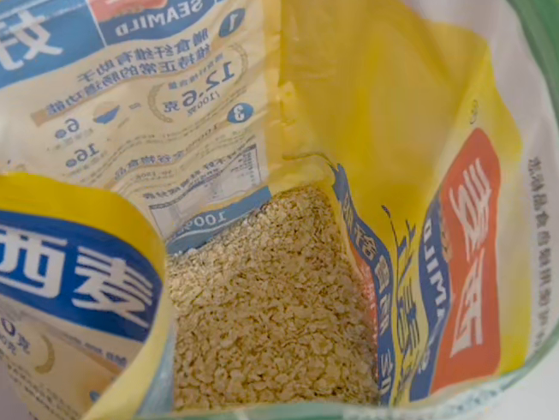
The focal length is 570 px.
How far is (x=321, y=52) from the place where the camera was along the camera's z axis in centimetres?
20.7

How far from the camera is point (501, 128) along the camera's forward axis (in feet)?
0.534

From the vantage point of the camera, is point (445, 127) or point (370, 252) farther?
point (370, 252)

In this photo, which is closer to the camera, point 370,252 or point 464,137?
point 464,137

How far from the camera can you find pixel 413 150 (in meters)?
0.207

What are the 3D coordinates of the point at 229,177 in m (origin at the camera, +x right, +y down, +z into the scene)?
(-0.023, -0.015, 0.271)

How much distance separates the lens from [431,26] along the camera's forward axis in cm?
16.9

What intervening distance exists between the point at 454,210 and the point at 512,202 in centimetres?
2.8

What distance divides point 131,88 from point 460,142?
0.355ft

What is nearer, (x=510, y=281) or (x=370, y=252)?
(x=510, y=281)

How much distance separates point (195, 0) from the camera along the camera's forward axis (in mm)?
174

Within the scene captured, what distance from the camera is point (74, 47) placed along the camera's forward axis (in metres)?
0.165

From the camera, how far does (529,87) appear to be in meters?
0.151

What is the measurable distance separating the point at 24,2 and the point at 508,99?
0.133m

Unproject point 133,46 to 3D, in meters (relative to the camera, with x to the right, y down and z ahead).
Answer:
(-0.046, -0.048, 0.177)

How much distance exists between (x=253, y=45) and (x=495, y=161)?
0.091 m

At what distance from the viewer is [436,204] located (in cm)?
20.3

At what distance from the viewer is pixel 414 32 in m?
0.175

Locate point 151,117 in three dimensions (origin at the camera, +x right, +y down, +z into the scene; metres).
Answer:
(-0.046, -0.032, 0.204)

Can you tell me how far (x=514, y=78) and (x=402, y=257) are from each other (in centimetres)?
9.9

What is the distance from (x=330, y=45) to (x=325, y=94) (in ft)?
0.092
